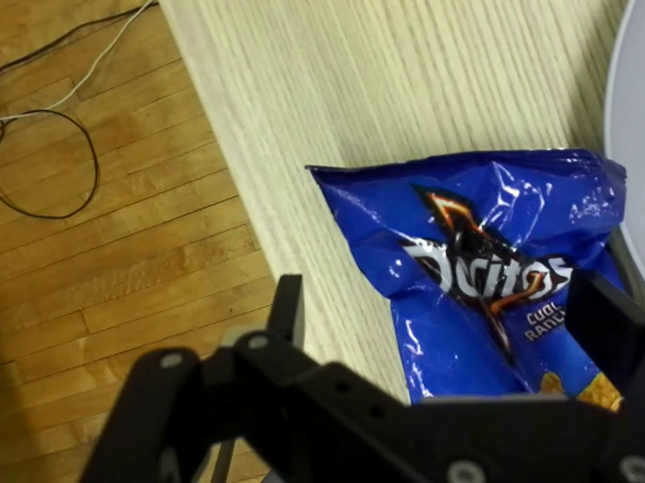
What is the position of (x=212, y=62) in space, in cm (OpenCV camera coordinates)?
(-5.3, -8.7, 24.0)

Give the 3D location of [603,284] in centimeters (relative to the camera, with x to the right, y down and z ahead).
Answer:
(8.2, 1.2, 14.0)

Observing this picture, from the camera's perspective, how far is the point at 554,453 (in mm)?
81

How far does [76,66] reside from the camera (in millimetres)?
996

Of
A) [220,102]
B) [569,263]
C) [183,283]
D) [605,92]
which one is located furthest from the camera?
[183,283]

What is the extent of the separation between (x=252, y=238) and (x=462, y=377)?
0.814 metres

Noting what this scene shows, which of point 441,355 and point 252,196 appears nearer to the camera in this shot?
point 441,355

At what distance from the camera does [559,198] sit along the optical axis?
0.549 feet

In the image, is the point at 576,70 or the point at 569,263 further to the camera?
the point at 576,70

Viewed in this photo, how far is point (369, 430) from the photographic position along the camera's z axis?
81 millimetres

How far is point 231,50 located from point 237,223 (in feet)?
2.462

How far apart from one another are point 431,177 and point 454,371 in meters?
0.074

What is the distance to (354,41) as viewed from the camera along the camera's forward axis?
225 mm

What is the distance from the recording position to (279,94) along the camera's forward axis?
0.771ft

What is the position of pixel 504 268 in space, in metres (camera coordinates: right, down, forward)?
(0.063, 0.010, 0.169)

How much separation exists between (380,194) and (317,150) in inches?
2.73

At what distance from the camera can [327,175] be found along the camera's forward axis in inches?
7.27

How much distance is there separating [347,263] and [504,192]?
0.301 feet

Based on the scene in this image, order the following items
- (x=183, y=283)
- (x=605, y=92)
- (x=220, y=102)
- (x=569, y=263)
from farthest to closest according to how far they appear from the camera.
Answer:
(x=183, y=283) → (x=220, y=102) → (x=605, y=92) → (x=569, y=263)

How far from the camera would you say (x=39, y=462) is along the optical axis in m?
1.141

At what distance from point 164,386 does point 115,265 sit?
3.337ft

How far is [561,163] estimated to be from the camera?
0.552ft

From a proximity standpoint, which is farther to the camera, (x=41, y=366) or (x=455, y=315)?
(x=41, y=366)
